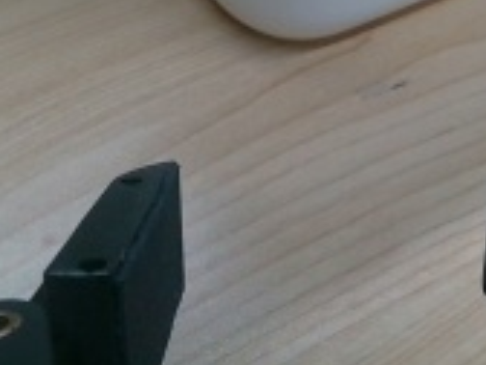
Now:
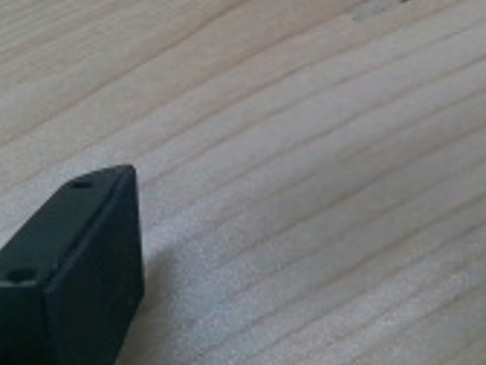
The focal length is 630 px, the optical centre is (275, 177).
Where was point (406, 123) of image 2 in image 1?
[394, 173]
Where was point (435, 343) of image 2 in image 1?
[409, 313]
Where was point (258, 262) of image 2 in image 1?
[301, 258]
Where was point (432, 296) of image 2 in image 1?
[408, 285]
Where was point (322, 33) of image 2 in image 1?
[340, 106]
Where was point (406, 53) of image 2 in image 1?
[395, 125]
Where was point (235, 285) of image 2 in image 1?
[287, 272]
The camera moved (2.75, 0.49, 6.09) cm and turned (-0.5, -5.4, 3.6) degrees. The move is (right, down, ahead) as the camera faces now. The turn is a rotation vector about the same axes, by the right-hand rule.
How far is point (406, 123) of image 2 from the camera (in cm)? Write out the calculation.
Same point in image 1: (394, 173)
Lens distortion: small
Without the rotation = (394, 173) rotated by (0.5, 5.4, -3.6) degrees = (456, 158)
Disparity in x = 456 - 406 = 50 px
Pixels from centre = 456 - 275 = 181 px
Depth = (focal length · move right - pixels from centre · move ahead) / disparity = (630 · 2.75 - 181 · 6.09) / 50 = (1732.5 - 1102.29) / 50 = 630.21 / 50 = 12.6 cm
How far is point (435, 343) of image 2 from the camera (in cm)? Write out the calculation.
Same point in image 1: (409, 313)
Lens distortion: small
Without the rotation = (409, 313) rotated by (0.5, 5.4, -3.6) degrees = (481, 300)
Disparity in x = 481 - 435 = 46 px
Pixels from centre = 481 - 275 = 206 px
Depth = (focal length · move right - pixels from centre · move ahead) / disparity = (630 · 2.75 - 206 · 6.09) / 46 = (1732.5 - 1254.54) / 46 = 477.96 / 46 = 10.4 cm
